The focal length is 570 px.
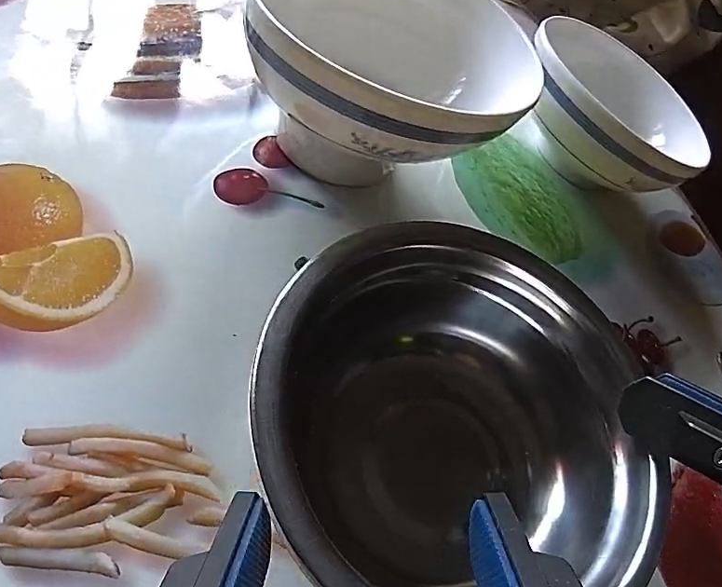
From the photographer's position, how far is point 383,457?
155mm

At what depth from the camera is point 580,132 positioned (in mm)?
240

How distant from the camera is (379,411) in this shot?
0.160 m

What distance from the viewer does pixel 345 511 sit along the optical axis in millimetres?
142

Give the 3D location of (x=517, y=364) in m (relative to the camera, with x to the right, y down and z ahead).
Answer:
(0.049, 0.022, 0.174)

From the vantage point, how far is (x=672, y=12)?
1.793 ft

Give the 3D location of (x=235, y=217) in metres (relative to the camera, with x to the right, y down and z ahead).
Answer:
(-0.044, -0.027, 0.198)

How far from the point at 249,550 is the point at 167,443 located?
0.204ft

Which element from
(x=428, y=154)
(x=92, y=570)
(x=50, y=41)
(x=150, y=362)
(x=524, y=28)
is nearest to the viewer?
(x=92, y=570)

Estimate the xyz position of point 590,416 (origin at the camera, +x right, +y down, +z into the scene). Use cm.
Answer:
(7.1, 3.7, 16.3)

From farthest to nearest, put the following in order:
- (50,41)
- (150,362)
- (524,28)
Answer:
(524,28)
(50,41)
(150,362)

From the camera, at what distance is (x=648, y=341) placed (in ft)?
0.800

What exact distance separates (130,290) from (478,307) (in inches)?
4.25

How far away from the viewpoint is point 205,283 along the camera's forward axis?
179 millimetres

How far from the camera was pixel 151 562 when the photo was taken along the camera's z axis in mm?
128

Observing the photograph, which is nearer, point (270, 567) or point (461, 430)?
point (270, 567)

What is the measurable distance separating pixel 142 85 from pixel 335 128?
0.105 meters

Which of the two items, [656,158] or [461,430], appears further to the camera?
[656,158]

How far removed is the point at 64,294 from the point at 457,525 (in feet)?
0.448

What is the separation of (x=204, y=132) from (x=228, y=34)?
0.078 metres

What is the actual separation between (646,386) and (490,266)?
0.193ft

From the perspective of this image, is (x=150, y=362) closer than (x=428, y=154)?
Yes

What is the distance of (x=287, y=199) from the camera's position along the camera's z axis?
8.31 inches
